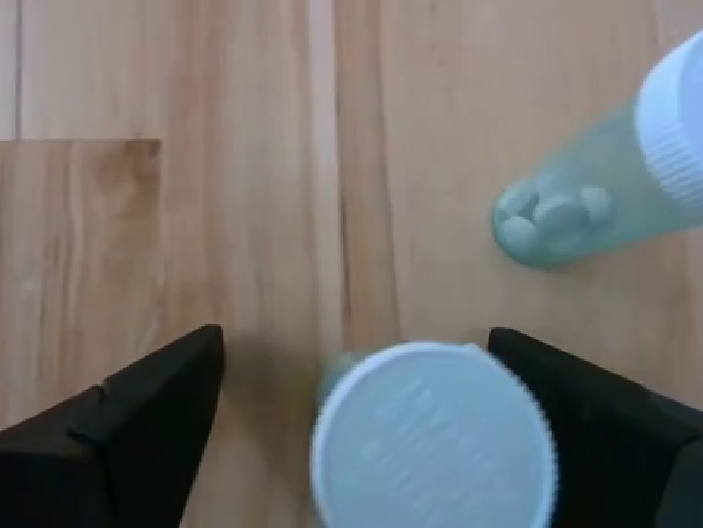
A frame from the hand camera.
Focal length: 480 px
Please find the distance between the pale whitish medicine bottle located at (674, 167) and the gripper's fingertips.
I estimate 68 millimetres.
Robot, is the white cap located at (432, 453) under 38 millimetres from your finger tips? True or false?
False
